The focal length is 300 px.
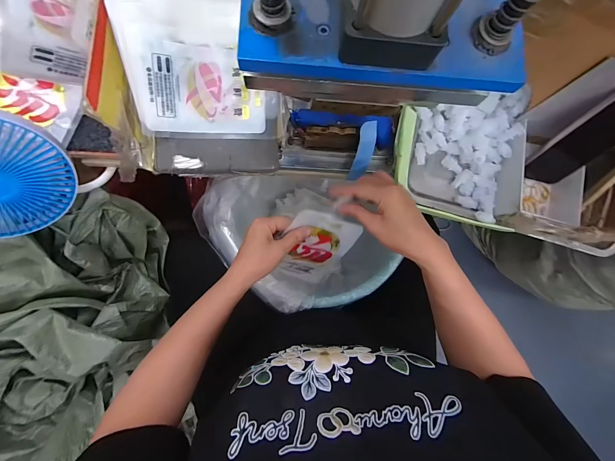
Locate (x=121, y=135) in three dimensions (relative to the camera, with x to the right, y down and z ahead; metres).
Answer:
(-0.253, -0.129, 0.403)

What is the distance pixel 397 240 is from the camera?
347 millimetres

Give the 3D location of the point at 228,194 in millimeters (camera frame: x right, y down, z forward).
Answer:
(-153, -69, 575)

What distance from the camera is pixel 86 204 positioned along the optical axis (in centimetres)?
45.8

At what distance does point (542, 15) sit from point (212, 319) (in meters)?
0.49

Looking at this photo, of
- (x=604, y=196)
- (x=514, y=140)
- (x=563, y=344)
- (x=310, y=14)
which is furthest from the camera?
(x=563, y=344)

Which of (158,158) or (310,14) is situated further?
(158,158)

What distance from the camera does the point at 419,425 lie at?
0.803 feet

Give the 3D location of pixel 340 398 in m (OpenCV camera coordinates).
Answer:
(0.029, 0.149, 0.262)

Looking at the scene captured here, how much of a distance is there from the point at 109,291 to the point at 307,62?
1.678 ft

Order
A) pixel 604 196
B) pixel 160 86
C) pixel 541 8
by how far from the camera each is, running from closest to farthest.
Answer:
pixel 541 8
pixel 160 86
pixel 604 196

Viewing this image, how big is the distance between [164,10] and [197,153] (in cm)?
18.2

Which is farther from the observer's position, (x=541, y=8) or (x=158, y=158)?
(x=158, y=158)

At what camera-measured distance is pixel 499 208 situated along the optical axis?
0.44 metres

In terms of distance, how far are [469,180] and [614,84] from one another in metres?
0.18

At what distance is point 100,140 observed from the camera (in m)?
0.45

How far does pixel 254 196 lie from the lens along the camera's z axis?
2.088 feet

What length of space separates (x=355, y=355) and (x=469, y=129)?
0.37 meters

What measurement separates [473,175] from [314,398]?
38.7cm

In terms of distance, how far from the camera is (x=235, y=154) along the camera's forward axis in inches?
16.85

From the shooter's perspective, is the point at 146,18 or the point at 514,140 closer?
the point at 146,18

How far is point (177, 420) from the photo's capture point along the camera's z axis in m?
0.34

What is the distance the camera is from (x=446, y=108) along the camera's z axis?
0.45 meters
